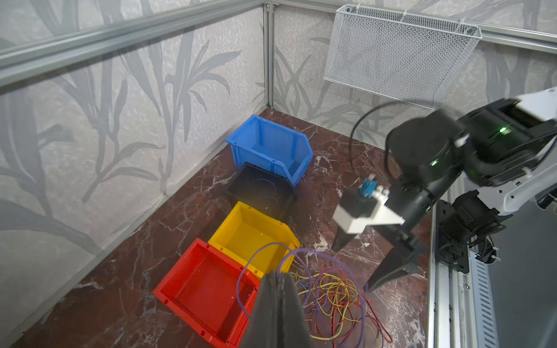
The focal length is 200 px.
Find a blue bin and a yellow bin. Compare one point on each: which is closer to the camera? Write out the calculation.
Blue bin: pixel (265, 144), depth ≈ 73.7 cm
Yellow bin: pixel (248, 230), depth ≈ 53.4 cm
Depths: 53.4 < 73.7
Closer to the camera: yellow bin
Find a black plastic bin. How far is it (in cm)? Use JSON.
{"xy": [262, 189], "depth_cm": 62.0}
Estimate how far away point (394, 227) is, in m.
0.262
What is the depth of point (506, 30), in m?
0.474
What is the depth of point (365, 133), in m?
0.837
